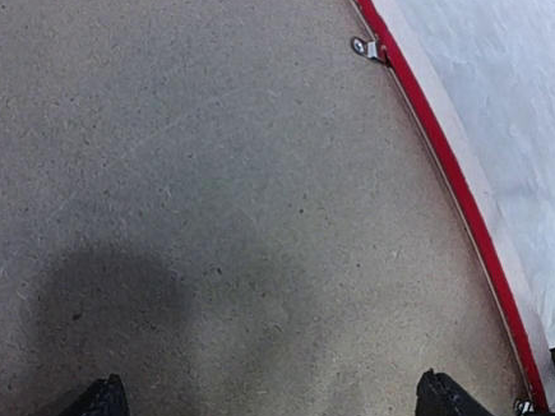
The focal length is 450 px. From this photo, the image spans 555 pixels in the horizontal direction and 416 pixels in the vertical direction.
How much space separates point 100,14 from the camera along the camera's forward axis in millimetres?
115

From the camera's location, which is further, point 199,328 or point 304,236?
point 304,236

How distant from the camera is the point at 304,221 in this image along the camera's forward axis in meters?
0.14

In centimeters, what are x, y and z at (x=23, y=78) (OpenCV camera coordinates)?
(-6.6, -3.3, 10.1)

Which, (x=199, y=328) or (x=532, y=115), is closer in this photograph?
(x=199, y=328)

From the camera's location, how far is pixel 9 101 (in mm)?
98

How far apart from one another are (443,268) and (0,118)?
0.16 m

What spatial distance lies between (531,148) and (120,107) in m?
0.24

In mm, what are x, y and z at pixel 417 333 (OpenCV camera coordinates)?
(50, 45, 151)

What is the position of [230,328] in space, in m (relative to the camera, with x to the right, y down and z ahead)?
(-0.012, 0.032, 0.117)

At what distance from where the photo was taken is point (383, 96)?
0.17m

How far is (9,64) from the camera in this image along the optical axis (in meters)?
0.10

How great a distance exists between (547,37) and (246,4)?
30.8cm

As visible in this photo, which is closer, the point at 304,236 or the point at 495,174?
the point at 304,236

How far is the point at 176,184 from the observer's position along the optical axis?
0.12 metres

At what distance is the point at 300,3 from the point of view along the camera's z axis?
6.09 inches

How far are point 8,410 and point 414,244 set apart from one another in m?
0.14

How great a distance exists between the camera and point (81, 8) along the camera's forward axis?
11.2cm

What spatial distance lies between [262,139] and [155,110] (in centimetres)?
3.4

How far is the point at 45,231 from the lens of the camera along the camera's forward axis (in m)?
0.10

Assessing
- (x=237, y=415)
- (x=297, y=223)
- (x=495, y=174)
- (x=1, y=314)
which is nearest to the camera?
(x=1, y=314)

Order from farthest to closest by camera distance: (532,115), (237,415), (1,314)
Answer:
(532,115) → (237,415) → (1,314)
